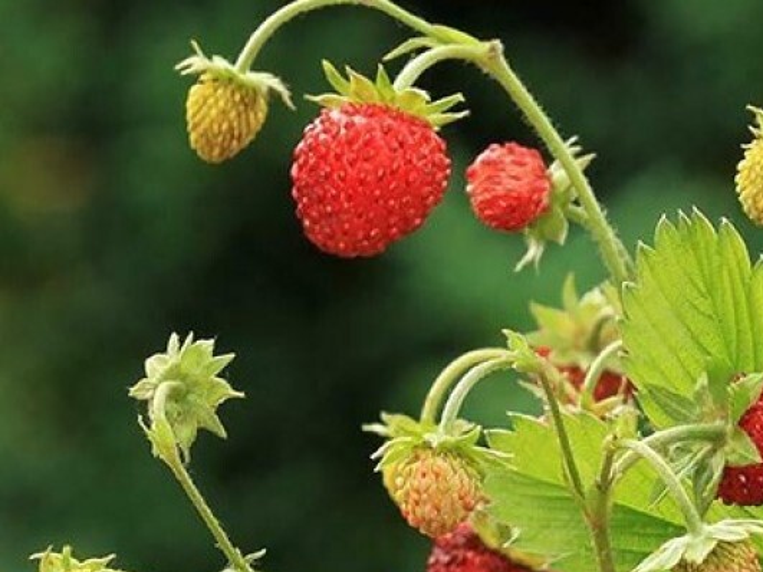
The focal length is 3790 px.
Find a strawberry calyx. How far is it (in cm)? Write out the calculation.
Pixel: (387, 95)
Endpoints: (328, 82), (466, 114)
Span in pixels = √((466 - 328)² + (114 - 82)²) = 142 px
Real span ≈ 1.2 cm
Distance = focal length × real span / span in pixels = 3790 × 1.2 / 142 = 32.0 cm
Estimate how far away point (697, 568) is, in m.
0.302
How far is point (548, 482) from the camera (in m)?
0.329
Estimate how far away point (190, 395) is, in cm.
32.0
